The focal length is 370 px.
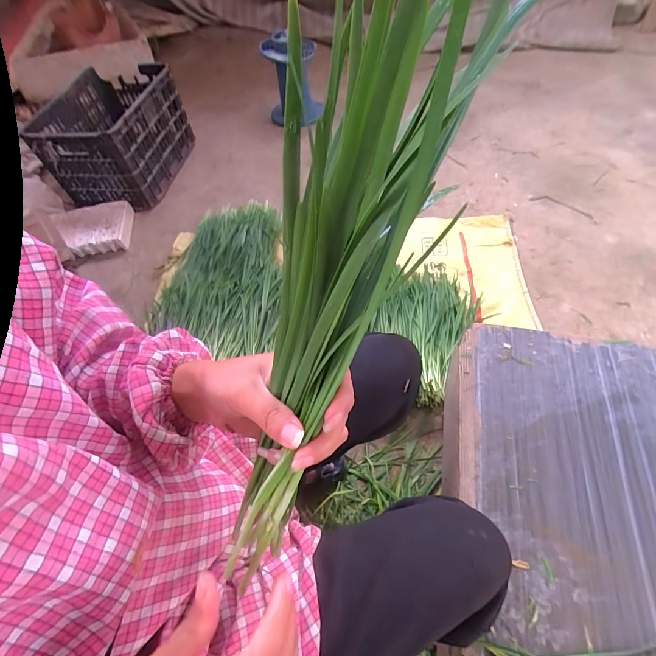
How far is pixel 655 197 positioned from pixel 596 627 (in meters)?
1.38

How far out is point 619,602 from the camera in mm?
401

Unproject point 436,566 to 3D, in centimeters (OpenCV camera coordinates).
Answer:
(9.1, 20.2, 31.0)

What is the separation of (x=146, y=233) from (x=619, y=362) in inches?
55.27

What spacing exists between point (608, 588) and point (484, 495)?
14.8 centimetres

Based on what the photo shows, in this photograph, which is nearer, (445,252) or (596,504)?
(596,504)

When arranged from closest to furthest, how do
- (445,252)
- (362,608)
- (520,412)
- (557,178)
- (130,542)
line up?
(130,542) < (362,608) < (520,412) < (445,252) < (557,178)

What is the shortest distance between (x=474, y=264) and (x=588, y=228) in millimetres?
418

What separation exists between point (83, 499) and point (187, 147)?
5.689 ft

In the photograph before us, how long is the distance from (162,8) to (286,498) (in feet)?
9.54

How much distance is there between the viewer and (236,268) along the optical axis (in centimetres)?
107.6

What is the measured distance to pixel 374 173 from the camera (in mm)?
156

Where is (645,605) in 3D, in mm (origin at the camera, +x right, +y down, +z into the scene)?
(345, 302, 399)

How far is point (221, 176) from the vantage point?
157.6cm

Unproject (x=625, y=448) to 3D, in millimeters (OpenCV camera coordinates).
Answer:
(403, 164, 497)

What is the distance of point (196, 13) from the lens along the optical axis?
215.4 cm

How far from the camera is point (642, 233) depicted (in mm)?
1122

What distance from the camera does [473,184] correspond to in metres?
1.32

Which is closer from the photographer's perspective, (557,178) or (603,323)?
(603,323)

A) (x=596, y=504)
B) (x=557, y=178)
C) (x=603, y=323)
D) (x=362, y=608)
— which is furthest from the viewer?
(x=557, y=178)

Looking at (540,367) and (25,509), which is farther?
(540,367)

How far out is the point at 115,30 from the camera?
1797 millimetres

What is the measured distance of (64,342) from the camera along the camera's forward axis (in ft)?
0.95
